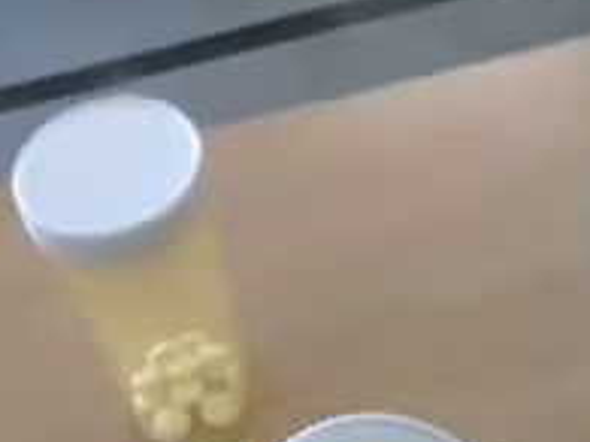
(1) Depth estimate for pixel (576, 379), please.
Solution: 7.0 inches
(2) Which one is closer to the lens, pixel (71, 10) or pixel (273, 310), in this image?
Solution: Pixel (273, 310)
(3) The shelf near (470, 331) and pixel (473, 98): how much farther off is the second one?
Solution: 1.6 inches
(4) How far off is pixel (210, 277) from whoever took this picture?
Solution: 5.9 inches
